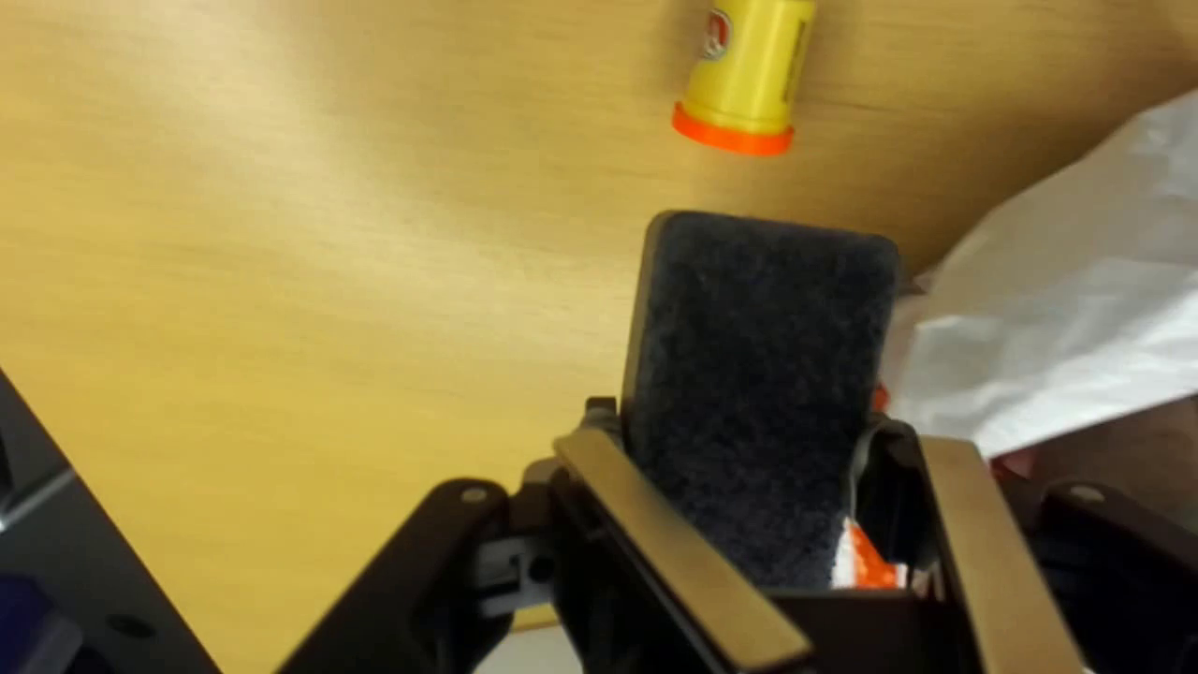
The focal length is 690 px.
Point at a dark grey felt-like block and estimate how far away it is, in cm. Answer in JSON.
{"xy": [766, 355], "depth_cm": 14.1}
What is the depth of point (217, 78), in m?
0.325
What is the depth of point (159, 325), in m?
0.438
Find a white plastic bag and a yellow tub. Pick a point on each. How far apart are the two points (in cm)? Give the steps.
White plastic bag: pixel (1067, 310), depth ≈ 21.5 cm
Yellow tub: pixel (749, 66), depth ≈ 25.7 cm
Difference across the image ≈ 13.0 cm
Depth difference = 25.7 - 21.5 = 4.2 cm
Total distance = √(difference across the image² + depth difference²) = √(13.0² + 4.2²) = 13.7 cm
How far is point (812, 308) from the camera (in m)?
0.140
